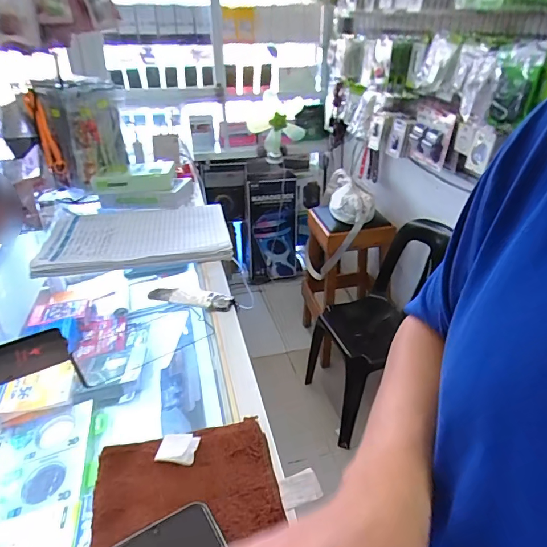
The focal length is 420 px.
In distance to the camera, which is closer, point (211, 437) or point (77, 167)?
point (211, 437)

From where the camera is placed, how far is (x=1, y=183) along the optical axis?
2.524 feet

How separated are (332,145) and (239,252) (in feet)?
2.862

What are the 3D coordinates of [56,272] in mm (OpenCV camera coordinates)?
(-320, -1, 622)

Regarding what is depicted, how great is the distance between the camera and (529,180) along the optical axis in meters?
0.246

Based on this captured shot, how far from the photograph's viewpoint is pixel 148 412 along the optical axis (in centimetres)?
76.5

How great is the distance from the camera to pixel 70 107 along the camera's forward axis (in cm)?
78.5

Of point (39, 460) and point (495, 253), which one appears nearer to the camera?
point (495, 253)

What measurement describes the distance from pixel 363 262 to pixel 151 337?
5.342 feet

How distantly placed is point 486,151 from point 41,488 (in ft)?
4.441

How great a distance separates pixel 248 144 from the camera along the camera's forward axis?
262.5 cm

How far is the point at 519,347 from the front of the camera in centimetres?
22.2

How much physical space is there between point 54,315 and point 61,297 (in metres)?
0.134

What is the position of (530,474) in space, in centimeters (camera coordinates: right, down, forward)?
(12.3, 9.6, 20.2)

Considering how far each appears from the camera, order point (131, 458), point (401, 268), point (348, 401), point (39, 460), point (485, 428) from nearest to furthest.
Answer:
point (485, 428) < point (131, 458) < point (39, 460) < point (348, 401) < point (401, 268)

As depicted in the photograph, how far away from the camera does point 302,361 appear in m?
2.067

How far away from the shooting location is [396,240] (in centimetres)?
181.3

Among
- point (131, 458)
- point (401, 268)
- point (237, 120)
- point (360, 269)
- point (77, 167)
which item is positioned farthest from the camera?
point (237, 120)

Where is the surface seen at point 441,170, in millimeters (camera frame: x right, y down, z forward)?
(605, -371, 1519)

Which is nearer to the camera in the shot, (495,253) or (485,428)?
(485,428)

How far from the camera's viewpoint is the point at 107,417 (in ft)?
2.378

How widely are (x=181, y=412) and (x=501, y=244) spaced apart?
2.823ft

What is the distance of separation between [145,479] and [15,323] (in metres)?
0.859
